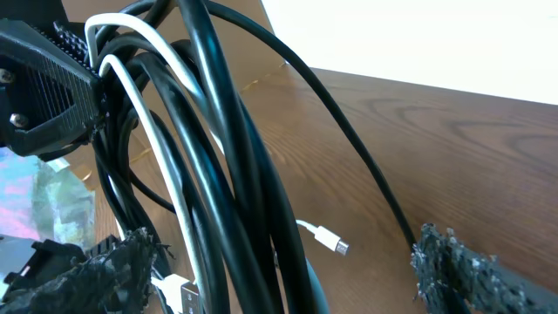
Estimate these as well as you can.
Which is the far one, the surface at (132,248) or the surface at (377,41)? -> Probably the surface at (377,41).
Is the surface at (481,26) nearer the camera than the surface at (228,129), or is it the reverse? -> Should be the surface at (228,129).
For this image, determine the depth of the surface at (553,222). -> The depth is 32.1 centimeters.
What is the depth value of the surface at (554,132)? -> I'd say 40.9 centimeters.
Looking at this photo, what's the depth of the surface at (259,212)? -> 6.9 centimeters.
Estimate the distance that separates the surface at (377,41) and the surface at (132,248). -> About 70.8 centimeters apart.
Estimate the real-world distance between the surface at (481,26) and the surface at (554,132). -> Looks like 19.8 centimeters.
